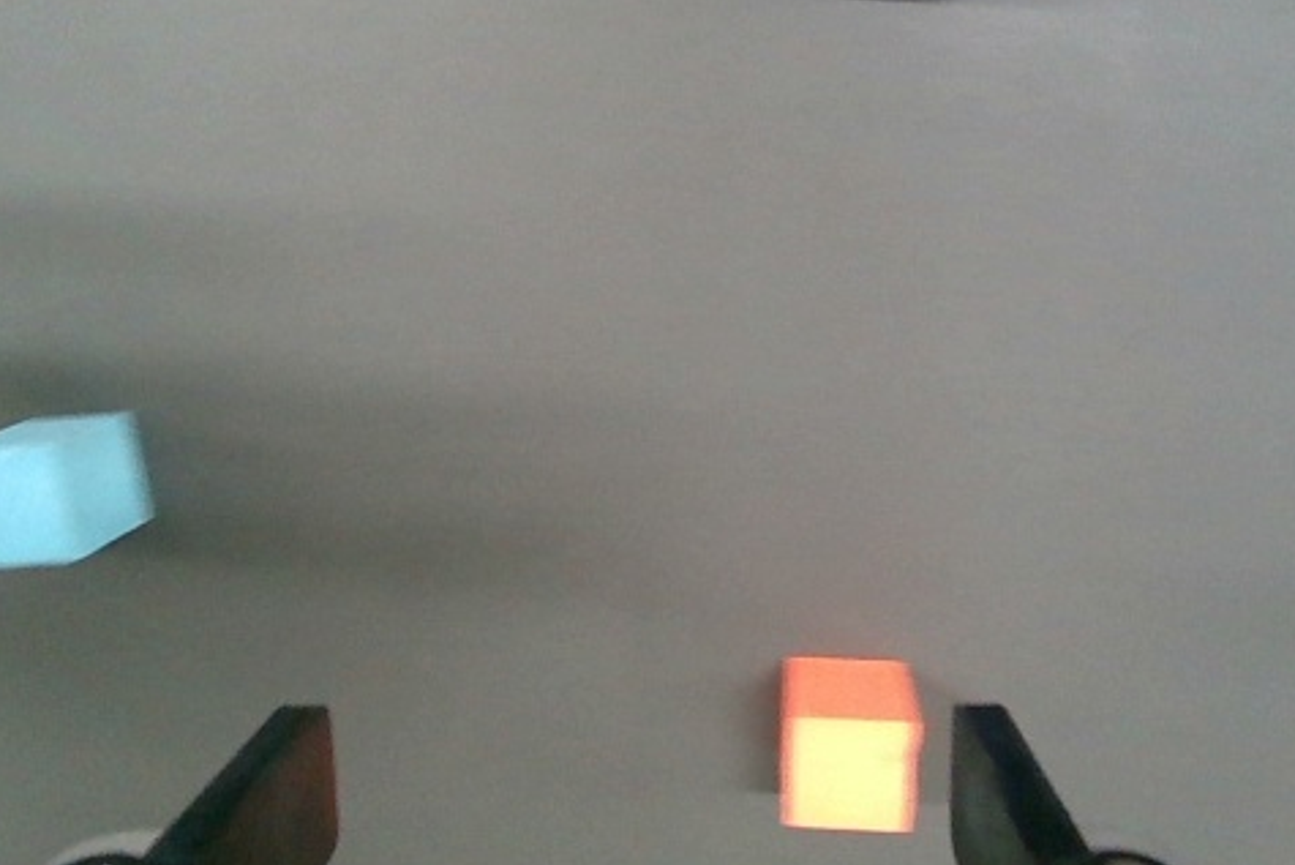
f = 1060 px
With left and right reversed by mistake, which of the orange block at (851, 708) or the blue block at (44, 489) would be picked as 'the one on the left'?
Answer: the orange block
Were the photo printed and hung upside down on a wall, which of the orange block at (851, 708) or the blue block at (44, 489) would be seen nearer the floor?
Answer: the blue block
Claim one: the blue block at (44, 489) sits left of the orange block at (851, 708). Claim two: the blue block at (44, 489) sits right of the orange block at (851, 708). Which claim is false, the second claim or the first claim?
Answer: the second claim
